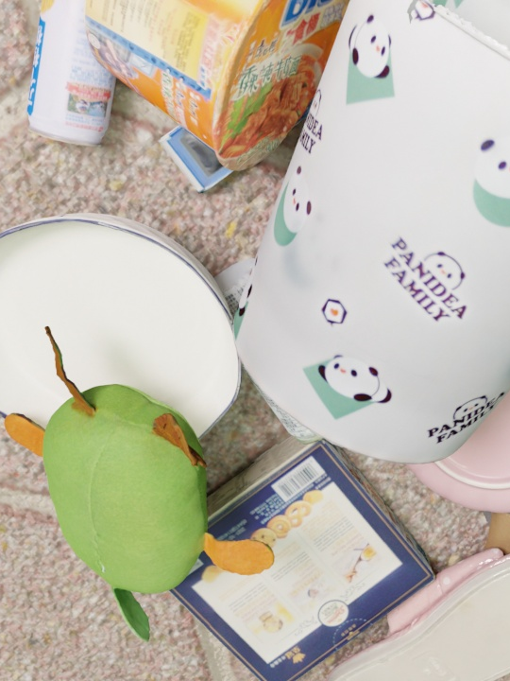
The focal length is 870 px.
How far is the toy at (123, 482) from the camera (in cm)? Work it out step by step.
Endpoints: (45, 327), (198, 560)
True span ≈ 19.6 cm
Apparent span = √((198 - 45)² + (560 - 327)²) = 279 px
Distance from the camera = focal length · true span / apparent span = 870 · 19.6 / 279 = 61.1 cm
